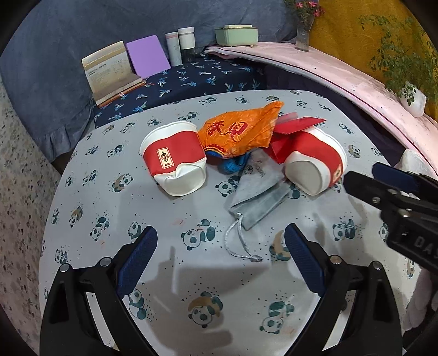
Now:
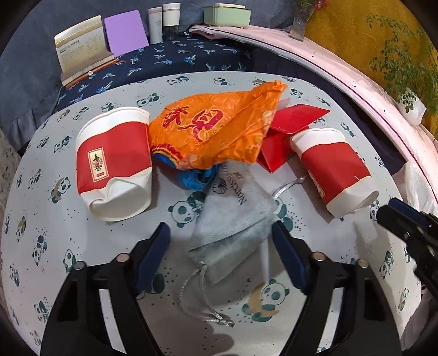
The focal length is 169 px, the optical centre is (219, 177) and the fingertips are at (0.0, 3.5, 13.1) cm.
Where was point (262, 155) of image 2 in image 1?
[273, 152]
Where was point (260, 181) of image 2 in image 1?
[273, 164]
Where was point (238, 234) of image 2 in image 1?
[262, 195]
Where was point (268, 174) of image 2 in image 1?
[277, 164]
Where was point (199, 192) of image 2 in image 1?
[236, 176]
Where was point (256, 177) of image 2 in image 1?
[271, 162]
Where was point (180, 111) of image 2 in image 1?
[218, 124]
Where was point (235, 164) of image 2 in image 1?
[257, 155]
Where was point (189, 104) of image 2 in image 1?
[223, 119]
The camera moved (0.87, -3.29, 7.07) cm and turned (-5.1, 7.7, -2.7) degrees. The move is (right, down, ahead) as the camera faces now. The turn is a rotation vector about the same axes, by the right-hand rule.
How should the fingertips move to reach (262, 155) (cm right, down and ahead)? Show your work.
Match in image 1: (273, 152)
Lens distortion: too large to triangulate
Depth by eye ≈ 15.5 cm
Right of the camera ≈ 4.1 cm
Down from the camera ≈ -2.1 cm
From the fingertips = (right, down, depth) - fingertips = (4.1, -2.1, 15.5) - (0.0, 3.5, 13.1) = (4.1, -5.6, 2.4) cm
Between the fingers? no
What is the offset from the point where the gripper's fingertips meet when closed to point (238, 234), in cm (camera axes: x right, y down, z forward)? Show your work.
Match in image 1: (262, 195)
Lens distortion: small
Corrected for the turn = (262, 195) rotated by (5.1, -7.7, 2.7) degrees = (238, 181)
Disparity in y = 181 - 234 = -53 px
Pixels from centre = 181 - 177 = 4 px
Depth = (focal length * move down - pixels from centre * move ahead) / disparity = (169 * (-3.29) - 4 * 7.07) / (-53) = (-556.01 - 28.28) / (-53) = -584.29 / (-53) = 11.0 cm
Right of the camera ≈ 1.3 cm
Down from the camera ≈ 3.9 cm
From the fingertips = (right, down, depth) - fingertips = (1.3, 3.9, 11.0) - (0.0, 3.5, 13.1) = (1.3, 0.4, -2.1) cm
Between the fingers? yes
